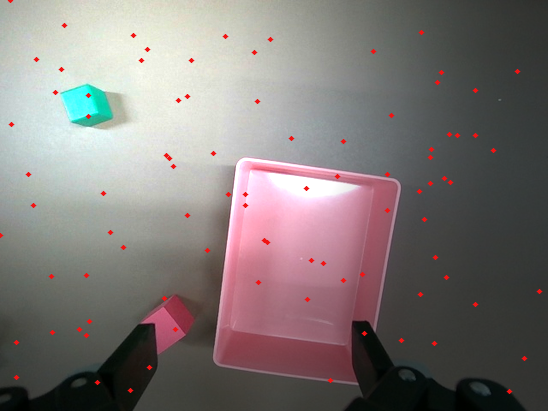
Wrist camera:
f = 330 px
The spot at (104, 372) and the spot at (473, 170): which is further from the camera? the spot at (473, 170)
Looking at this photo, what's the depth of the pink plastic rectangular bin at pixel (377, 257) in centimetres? 51.8 cm
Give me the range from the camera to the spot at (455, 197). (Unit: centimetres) 57.4 cm
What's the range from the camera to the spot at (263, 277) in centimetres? 59.2 cm
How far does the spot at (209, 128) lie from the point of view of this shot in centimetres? 57.0 cm
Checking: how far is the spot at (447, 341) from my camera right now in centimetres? 59.9 cm
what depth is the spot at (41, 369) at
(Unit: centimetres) 62.0 cm
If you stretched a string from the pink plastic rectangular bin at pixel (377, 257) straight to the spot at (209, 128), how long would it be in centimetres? 35.1 cm
